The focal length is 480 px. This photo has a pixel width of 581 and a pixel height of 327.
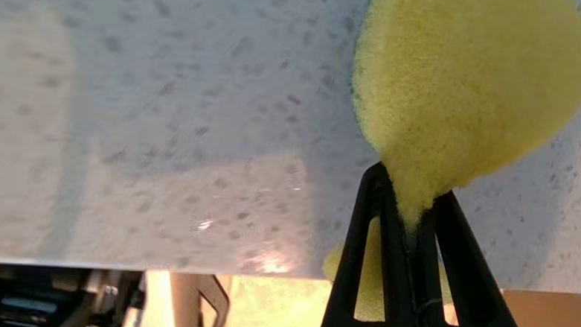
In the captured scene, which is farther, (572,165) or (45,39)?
(572,165)

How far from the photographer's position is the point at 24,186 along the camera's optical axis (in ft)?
0.48

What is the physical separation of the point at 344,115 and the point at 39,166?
3.45 inches

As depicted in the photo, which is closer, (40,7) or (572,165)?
(40,7)

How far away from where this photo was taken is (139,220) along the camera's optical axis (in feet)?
0.50

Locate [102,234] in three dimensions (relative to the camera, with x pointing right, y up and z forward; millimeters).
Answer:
(-56, -22, 152)

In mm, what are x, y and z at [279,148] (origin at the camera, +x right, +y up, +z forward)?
(-3, 4, 150)

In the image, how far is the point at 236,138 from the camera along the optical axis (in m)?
0.15

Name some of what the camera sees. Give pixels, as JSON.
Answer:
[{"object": "yellow sponge", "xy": [467, 62]}]

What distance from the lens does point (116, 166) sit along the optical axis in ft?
0.48

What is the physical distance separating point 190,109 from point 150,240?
43 millimetres

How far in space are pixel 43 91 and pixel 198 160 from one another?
4.3 centimetres

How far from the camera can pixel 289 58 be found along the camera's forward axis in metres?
0.14

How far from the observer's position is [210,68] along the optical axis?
14.2 centimetres

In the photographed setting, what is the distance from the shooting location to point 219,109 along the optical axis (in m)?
0.14

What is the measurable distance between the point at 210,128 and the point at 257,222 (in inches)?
1.31

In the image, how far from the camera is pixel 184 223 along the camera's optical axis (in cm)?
15.4
